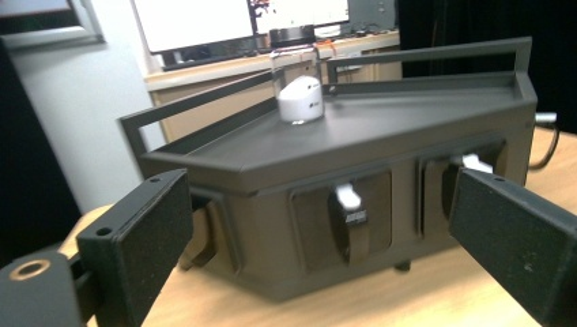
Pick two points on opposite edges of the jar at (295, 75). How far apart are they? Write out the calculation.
Actual span ≈ 4.9 cm
Endpoints: (272, 78), (319, 72)
Apparent span = √((319 − 272)² + (78 − 72)²) = 47 px
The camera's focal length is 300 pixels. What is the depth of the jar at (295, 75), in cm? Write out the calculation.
Depth = focal length × actual span ÷ apparent span = 300 × 4.9 ÷ 47 = 31.3 cm
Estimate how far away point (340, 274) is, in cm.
23.4
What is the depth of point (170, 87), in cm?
134.8
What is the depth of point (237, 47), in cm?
167.7
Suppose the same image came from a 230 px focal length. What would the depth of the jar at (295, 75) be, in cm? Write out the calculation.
Depth = focal length × actual span ÷ apparent span = 230 × 4.9 ÷ 47 = 24.0 cm
